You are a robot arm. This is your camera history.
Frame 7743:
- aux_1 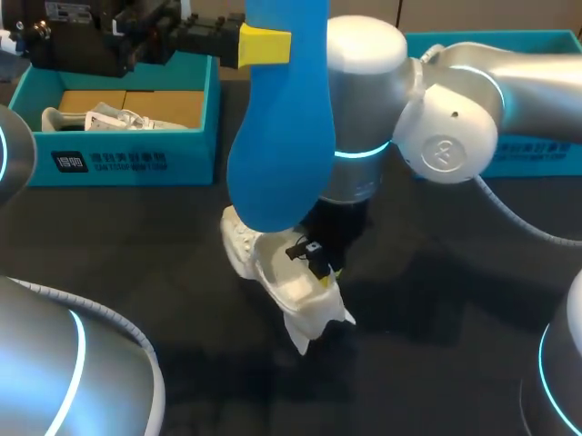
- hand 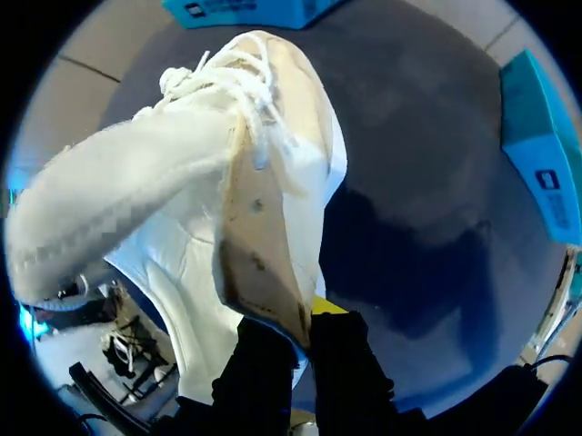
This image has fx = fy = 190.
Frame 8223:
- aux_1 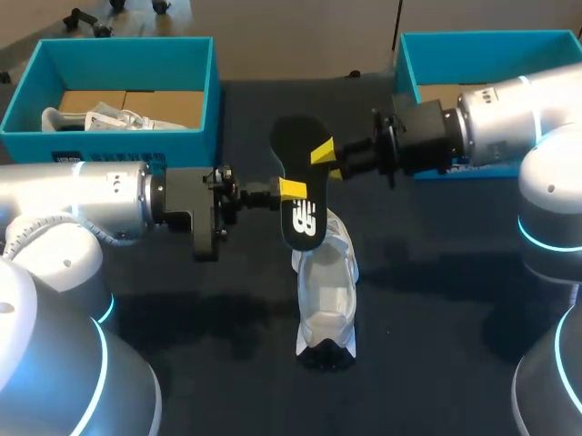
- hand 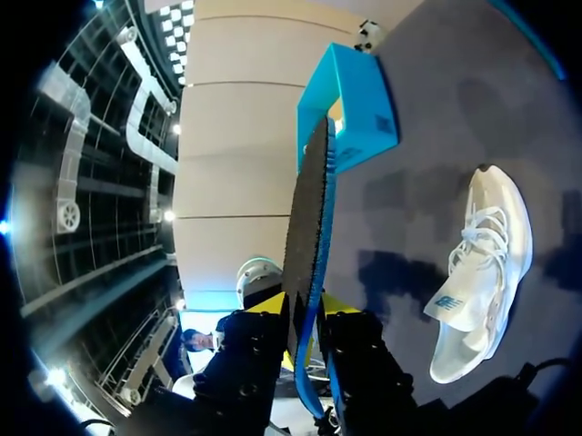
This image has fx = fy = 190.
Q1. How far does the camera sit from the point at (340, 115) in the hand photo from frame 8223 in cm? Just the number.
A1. 60.4

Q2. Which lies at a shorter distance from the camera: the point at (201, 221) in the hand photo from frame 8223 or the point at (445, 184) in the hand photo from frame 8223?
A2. point at (445, 184) in the hand photo from frame 8223

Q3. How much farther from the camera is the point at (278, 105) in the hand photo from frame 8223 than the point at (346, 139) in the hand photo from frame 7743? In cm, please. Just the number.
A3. 150.8

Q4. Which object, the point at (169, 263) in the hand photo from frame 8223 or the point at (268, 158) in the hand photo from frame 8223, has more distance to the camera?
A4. point at (169, 263) in the hand photo from frame 8223

